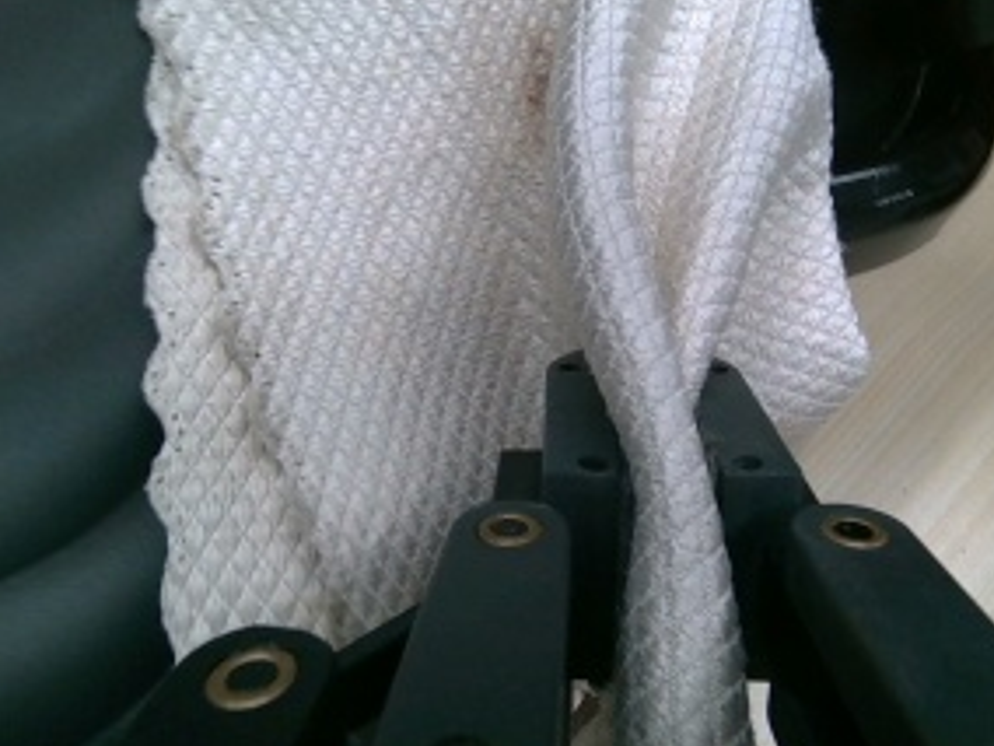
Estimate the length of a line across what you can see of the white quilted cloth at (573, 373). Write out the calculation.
True size ≈ 14.4 cm
Endpoints: (148, 373), (859, 373)
Apparent size = 859 − 148 = 711 px
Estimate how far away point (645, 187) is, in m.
0.108
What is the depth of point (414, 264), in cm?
17.4
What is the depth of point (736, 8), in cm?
11.5
